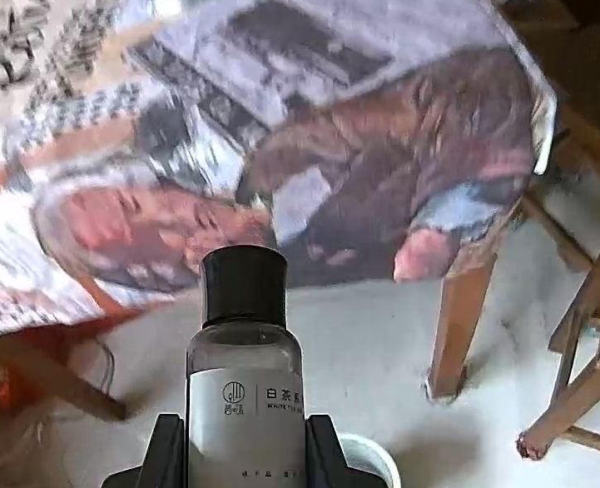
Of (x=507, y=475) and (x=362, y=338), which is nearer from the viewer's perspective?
(x=507, y=475)

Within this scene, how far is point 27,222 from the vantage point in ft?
1.209

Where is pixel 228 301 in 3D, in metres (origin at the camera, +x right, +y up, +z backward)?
(-0.016, -0.013, -0.112)

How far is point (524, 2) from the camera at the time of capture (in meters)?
0.768

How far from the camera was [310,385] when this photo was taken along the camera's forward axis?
0.952 m

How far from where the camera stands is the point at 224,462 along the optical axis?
9.2 cm

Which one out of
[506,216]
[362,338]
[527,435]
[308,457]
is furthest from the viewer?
[362,338]

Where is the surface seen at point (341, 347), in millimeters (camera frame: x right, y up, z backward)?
(83, -200, -984)

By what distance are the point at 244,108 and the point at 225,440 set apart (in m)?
0.283

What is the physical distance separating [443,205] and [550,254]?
0.765 meters

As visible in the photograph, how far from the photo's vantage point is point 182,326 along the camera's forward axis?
42.10 inches

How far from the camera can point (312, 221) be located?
0.390m

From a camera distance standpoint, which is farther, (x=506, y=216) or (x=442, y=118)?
(x=506, y=216)

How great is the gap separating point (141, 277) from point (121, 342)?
0.700 metres

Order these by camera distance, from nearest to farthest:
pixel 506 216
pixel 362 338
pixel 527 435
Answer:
1. pixel 506 216
2. pixel 527 435
3. pixel 362 338

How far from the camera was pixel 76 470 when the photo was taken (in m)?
0.912

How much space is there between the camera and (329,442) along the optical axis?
0.321 feet

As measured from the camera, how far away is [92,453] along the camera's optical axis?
930 mm

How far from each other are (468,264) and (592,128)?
0.375 m

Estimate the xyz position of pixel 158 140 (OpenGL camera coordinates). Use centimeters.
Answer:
(-9.7, 7.4, -34.3)

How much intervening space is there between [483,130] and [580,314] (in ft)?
1.894

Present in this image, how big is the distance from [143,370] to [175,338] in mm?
98

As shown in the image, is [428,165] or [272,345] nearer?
[272,345]
